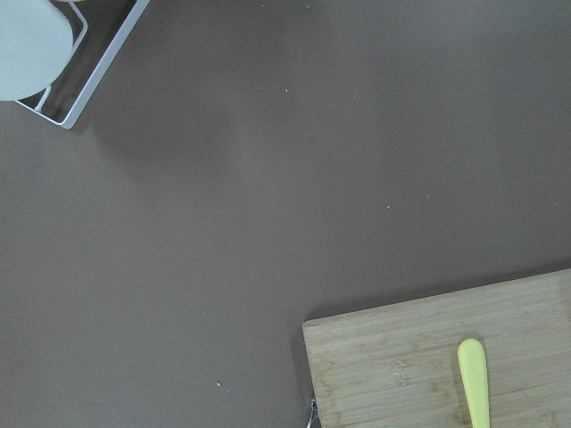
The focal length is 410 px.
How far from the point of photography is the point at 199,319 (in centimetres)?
35.4

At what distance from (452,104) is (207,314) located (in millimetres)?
284

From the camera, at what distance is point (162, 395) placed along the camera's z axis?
35.0 centimetres

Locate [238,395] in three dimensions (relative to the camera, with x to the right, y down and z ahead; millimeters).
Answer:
(-40, 152, 351)

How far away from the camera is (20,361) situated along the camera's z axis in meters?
0.349

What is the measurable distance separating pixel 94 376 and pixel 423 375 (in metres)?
0.275

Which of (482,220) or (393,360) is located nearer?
(393,360)

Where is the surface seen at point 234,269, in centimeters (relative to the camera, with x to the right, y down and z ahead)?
(-4.5, 4.6, 35.7)

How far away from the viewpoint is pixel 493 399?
34.3 cm

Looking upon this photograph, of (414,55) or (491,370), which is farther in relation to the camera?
(414,55)

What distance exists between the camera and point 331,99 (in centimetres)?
36.8

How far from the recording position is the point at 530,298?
34.6 centimetres

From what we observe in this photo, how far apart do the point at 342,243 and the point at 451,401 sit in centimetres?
15.7

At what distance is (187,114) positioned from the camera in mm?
364

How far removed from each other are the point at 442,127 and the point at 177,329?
0.291m

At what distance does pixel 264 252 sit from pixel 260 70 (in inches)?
6.33

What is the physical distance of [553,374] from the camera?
34.5cm

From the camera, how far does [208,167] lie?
0.362m

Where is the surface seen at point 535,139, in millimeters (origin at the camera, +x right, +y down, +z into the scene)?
(223, -69, 370)

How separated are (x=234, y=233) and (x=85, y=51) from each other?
7.96 inches
